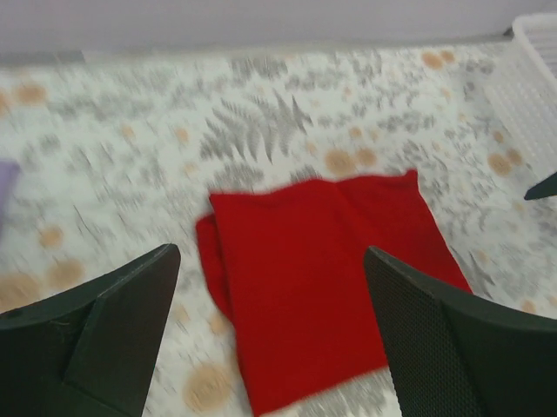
left or right of the jaws: the red cloth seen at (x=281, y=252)
Tell me briefly.
Answer: From what I can see, right.
Distance the end effector must still advance to draw level with the red cloth, in cm? Tell me briefly.
Answer: About 10.9cm.
